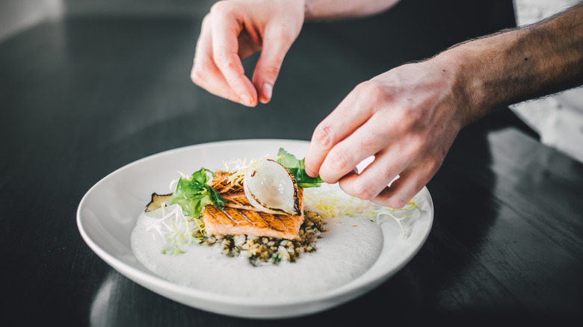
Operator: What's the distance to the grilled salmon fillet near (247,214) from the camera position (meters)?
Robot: Roughly 0.397 m
